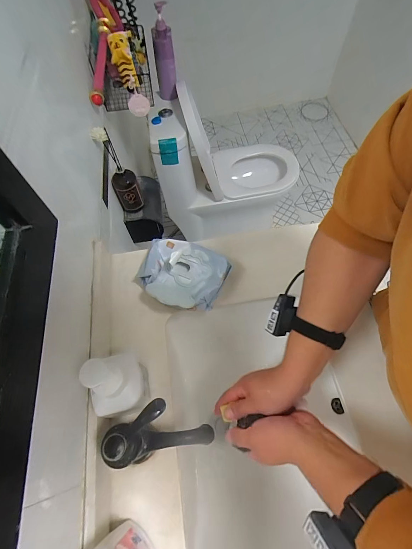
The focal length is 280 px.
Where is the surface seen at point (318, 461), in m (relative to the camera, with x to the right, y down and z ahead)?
(0.138, 0.229, 0.345)

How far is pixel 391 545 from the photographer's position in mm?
263

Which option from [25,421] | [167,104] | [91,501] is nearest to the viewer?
[91,501]

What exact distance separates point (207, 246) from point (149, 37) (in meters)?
0.89

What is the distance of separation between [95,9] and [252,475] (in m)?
1.41

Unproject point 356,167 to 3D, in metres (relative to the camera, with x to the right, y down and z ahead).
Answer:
(0.176, -0.124, 0.329)

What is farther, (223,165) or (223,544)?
(223,165)

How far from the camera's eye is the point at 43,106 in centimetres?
90.8

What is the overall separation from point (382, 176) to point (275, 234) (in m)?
0.37

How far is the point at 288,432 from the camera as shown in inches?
15.03

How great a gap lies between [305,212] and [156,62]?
49.33 inches

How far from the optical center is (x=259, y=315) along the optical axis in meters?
0.62

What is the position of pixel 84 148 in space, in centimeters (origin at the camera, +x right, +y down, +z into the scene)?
(-45.7, -47.3, 106.4)

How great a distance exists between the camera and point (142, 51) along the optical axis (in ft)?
3.34

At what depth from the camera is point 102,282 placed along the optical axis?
1.918 feet

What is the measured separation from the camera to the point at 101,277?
58.7 centimetres

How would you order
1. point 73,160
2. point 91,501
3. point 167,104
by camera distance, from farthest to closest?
point 167,104, point 73,160, point 91,501

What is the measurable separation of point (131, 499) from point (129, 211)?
785 mm

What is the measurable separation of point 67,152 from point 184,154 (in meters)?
0.45

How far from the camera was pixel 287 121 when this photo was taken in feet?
8.13

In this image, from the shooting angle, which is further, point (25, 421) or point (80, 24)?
point (80, 24)

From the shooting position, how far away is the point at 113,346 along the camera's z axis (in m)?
0.57

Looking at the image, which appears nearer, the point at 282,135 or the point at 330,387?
the point at 330,387
